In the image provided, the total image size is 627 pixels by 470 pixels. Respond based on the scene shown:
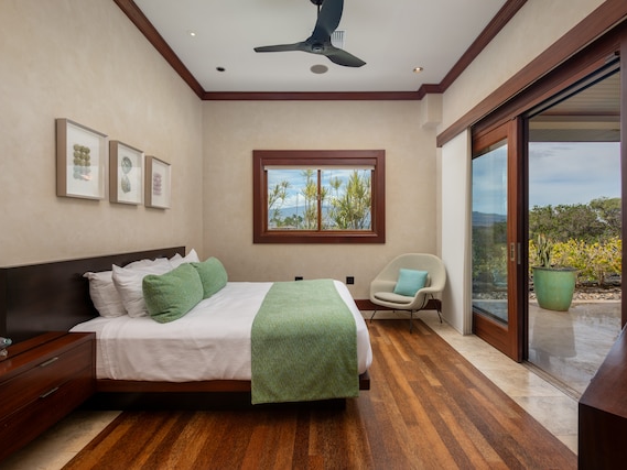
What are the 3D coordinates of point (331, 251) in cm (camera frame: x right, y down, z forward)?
(26, 24, 452)

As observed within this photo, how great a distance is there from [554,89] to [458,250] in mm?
1903

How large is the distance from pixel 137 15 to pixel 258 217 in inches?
98.1

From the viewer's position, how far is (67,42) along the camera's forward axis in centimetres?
215

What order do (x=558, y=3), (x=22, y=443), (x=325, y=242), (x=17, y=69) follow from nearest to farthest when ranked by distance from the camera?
(x=22, y=443), (x=17, y=69), (x=558, y=3), (x=325, y=242)

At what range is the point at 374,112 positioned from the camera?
4.47 m

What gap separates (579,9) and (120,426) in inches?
153

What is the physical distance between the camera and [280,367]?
6.41 feet

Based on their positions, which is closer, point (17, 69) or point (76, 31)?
point (17, 69)

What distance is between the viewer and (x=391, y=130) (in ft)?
14.7

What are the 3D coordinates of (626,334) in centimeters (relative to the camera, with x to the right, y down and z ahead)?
(118, 37, 116)

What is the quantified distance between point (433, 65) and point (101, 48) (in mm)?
3306

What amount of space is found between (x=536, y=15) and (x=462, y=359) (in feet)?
9.47

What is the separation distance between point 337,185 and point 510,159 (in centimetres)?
230

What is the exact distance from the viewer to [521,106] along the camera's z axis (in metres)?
2.67

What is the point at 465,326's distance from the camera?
11.8ft

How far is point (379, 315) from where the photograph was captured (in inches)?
173

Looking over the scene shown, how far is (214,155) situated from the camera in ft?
14.9

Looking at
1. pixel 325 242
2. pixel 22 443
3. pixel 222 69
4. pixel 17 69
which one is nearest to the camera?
pixel 22 443

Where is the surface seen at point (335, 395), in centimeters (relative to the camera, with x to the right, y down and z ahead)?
(14, 99, 195)

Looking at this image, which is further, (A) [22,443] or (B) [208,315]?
(B) [208,315]

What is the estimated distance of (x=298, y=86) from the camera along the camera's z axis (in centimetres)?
425

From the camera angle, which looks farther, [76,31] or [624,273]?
[76,31]
